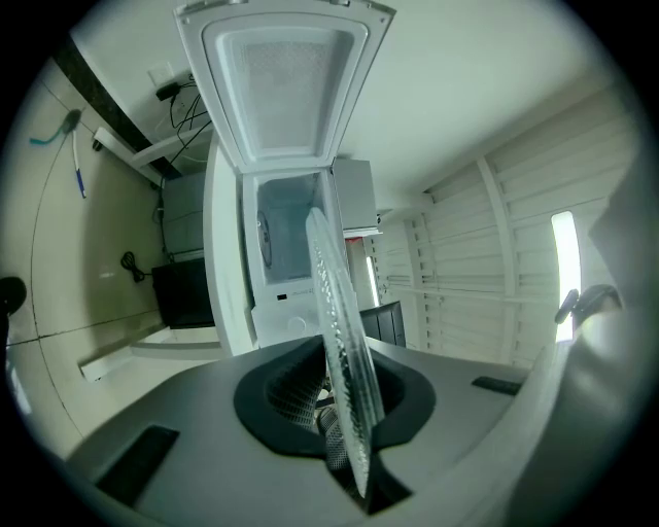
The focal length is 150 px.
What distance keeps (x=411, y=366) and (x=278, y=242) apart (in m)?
0.611

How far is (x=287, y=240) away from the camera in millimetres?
613

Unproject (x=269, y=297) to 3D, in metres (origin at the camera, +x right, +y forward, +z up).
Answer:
(-0.148, 0.348, -0.083)

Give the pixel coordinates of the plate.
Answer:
(337, 330)

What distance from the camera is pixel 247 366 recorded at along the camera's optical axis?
0.063m

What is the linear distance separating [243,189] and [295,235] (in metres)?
0.307

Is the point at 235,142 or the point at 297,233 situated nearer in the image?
the point at 235,142

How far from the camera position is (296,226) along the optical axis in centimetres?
62.3

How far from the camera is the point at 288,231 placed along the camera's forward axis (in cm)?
61.5

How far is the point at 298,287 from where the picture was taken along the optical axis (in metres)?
0.367

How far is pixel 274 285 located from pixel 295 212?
1.233 ft

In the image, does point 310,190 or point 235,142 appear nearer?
point 235,142

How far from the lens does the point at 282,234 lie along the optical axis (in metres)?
0.608

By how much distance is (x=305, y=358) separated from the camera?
8.0cm

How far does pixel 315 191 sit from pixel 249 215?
0.235 metres

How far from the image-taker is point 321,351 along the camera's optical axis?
94 mm

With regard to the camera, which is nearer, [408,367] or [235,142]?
[408,367]

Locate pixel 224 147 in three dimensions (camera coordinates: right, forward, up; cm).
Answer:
(-20.9, 22.7, 22.7)
